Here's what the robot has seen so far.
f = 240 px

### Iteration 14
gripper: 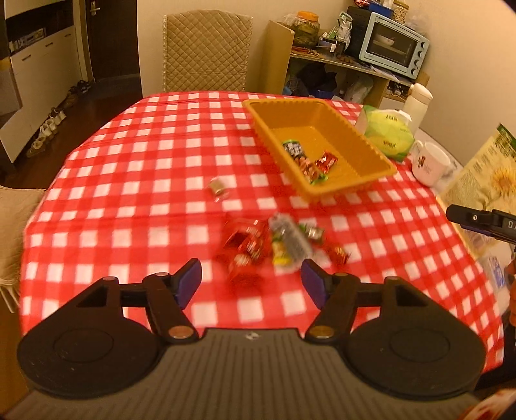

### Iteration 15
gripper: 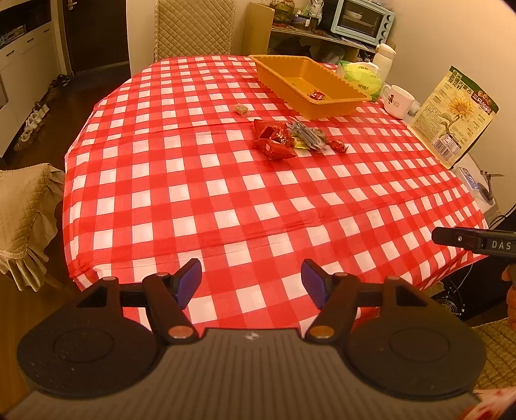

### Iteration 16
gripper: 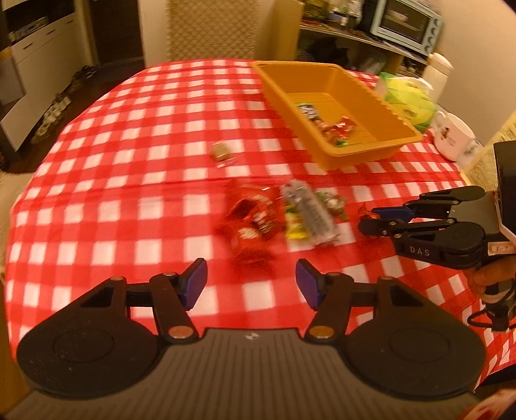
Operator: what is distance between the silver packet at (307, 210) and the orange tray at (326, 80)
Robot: The silver packet at (307, 210) and the orange tray at (326, 80) are 36.6 cm apart.
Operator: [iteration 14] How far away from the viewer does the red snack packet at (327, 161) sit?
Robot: The distance from the camera to the red snack packet at (327, 161) is 45.1 cm.
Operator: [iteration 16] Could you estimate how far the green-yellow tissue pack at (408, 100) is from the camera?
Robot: The green-yellow tissue pack at (408, 100) appears at a camera distance of 39.9 cm.
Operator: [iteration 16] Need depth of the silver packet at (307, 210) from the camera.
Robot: The image puts the silver packet at (307, 210) at a depth of 25.4 cm.
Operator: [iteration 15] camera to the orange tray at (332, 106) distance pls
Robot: In camera coordinates, the orange tray at (332, 106) has a depth of 47.7 cm.
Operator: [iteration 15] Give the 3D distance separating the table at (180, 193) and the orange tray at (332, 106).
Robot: The table at (180, 193) and the orange tray at (332, 106) are 37.4 cm apart.
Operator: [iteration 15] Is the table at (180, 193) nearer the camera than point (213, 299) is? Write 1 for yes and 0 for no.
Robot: 0
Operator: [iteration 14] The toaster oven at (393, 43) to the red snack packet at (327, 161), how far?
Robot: The actual distance between the toaster oven at (393, 43) and the red snack packet at (327, 161) is close to 115.1 cm.
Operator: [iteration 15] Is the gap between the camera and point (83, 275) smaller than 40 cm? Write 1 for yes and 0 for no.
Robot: 1
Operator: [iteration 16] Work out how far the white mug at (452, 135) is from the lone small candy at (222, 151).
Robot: A string stretched from the white mug at (452, 135) to the lone small candy at (222, 151) would measure 47.3 cm.
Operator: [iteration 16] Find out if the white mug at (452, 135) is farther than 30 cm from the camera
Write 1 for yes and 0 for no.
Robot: 1
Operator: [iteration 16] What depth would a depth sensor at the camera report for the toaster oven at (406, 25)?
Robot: Judging by eye, the toaster oven at (406, 25) is 80.6 cm from the camera.
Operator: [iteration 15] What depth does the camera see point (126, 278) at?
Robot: In camera coordinates, point (126, 278) has a depth of 23.8 cm.
